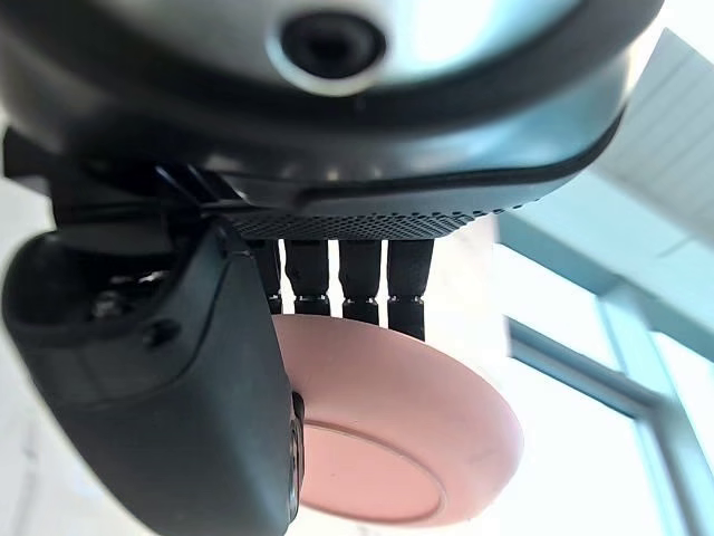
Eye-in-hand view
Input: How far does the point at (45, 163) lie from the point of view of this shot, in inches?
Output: 1.9 inches
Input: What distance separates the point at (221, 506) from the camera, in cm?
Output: 6.2 centimetres
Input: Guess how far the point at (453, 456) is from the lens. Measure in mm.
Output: 121 millimetres
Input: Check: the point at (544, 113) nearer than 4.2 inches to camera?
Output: yes
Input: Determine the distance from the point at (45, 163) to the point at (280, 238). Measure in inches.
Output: 2.2 inches
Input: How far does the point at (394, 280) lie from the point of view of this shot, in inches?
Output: 5.6 inches
